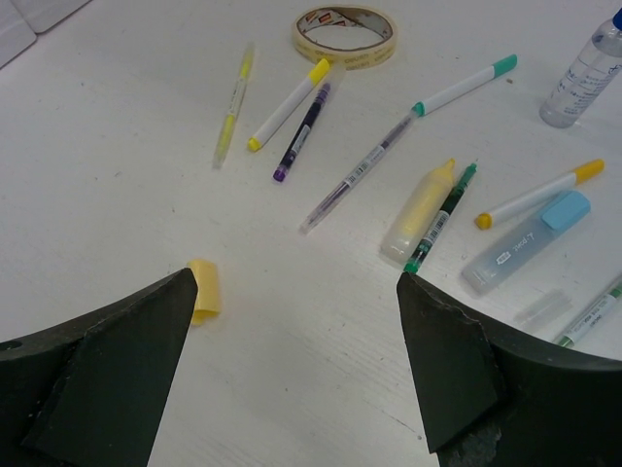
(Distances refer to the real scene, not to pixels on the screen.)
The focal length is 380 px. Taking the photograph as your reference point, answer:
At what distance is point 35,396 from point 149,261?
0.807 ft

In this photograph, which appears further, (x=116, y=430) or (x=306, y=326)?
(x=306, y=326)

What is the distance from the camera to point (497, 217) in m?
0.295

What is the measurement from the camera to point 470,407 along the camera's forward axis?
8.4 cm

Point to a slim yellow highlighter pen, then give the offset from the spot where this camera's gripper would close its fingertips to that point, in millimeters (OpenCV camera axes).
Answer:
(233, 102), offset (-65, -143, 202)

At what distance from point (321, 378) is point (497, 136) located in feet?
0.843

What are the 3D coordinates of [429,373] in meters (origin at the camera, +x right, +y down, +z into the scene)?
(0.035, 0.040, 0.113)

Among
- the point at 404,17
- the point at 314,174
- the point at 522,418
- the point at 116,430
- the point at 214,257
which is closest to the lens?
the point at 522,418

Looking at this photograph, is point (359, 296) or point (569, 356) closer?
point (569, 356)

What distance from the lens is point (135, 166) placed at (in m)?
0.335

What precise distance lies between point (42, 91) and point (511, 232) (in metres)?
0.457

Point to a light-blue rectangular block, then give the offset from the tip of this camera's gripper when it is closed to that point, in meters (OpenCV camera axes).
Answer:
(525, 241), offset (0.164, -0.015, 0.130)

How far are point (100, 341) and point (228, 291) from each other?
7.95 inches

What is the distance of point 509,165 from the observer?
323mm

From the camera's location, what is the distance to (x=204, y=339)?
0.270 meters

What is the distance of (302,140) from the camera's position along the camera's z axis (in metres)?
0.335

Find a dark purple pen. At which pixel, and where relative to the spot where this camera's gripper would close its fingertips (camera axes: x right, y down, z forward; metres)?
(303, 131), offset (0.000, -0.111, 0.186)

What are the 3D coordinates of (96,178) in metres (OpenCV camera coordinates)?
(-0.189, -0.053, 0.332)

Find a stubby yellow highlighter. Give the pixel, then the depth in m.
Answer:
[420,209], 0.293 m

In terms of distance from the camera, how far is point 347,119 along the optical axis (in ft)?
1.149

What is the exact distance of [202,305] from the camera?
261mm

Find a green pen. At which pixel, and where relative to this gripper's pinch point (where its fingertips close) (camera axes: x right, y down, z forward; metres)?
(442, 216), offset (0.108, -0.034, 0.146)
